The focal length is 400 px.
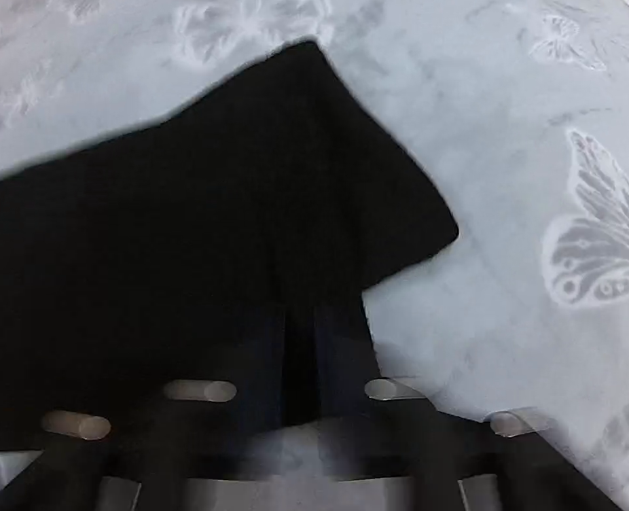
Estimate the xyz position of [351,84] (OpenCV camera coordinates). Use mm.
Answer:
(19, -84, 188)

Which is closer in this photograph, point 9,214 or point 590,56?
point 9,214

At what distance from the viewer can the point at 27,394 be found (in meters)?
0.129

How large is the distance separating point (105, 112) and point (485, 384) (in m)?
0.226

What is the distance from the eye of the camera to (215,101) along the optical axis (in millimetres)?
184

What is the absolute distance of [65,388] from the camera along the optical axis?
0.130 m

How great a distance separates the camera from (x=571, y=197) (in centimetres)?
15.0

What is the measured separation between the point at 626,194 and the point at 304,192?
15.0cm

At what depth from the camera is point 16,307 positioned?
0.144m

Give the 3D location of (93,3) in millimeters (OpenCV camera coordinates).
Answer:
(-202, -225, 278)

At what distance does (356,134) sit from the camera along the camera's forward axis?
16.7 cm

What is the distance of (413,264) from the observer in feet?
0.468

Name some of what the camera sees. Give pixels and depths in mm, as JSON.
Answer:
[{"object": "pants", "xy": [99, 244], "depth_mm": 154}]

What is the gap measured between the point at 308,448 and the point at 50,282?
124 millimetres

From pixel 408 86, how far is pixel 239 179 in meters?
0.096

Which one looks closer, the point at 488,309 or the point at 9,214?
the point at 488,309

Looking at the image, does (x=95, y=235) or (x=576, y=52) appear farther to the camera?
(x=576, y=52)

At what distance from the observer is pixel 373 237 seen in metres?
0.147
